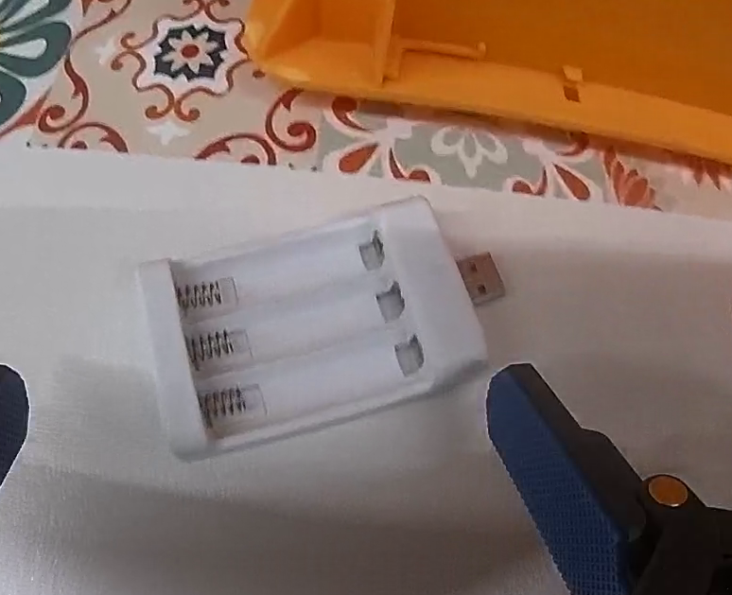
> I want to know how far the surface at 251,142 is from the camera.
163 mm
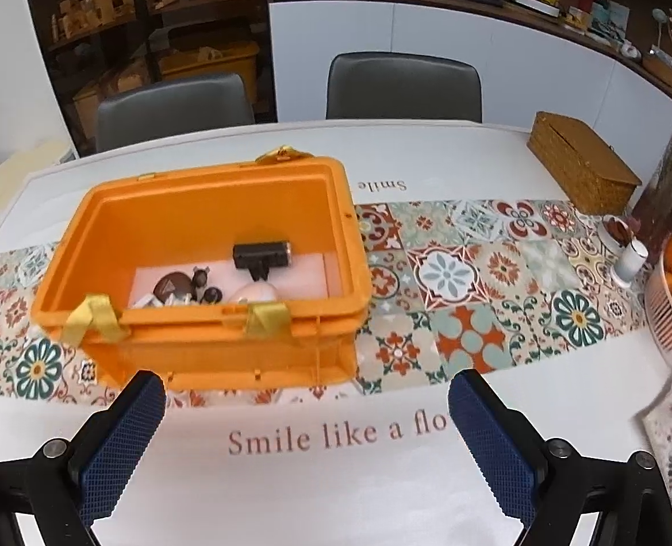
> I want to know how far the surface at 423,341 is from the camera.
394 mm
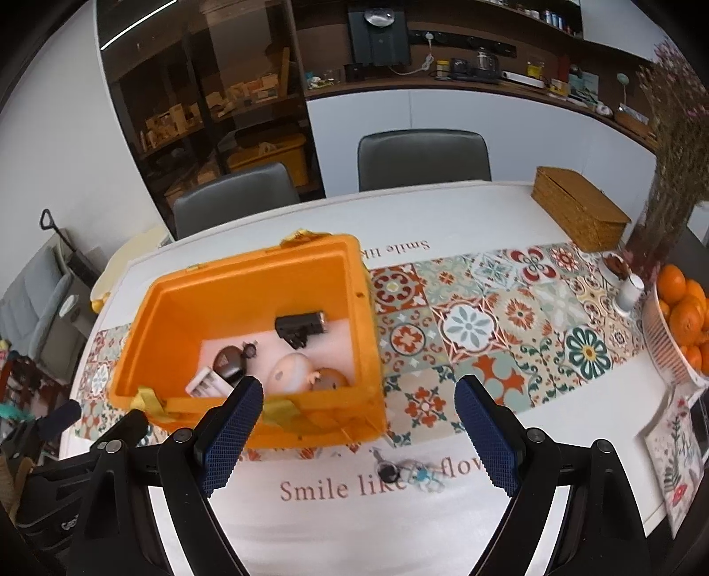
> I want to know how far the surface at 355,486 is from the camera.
257 mm
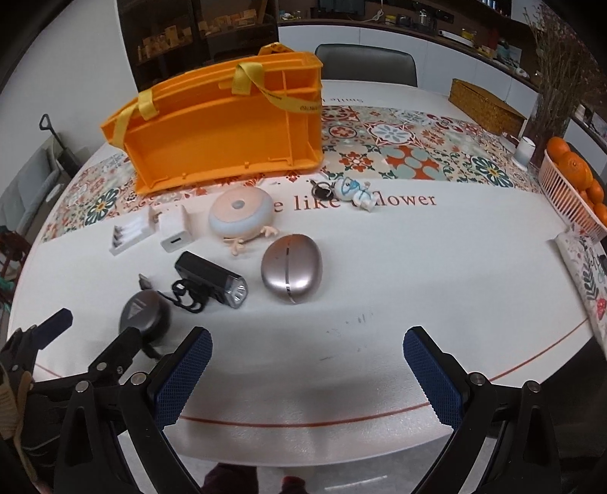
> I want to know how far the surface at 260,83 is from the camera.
189 mm
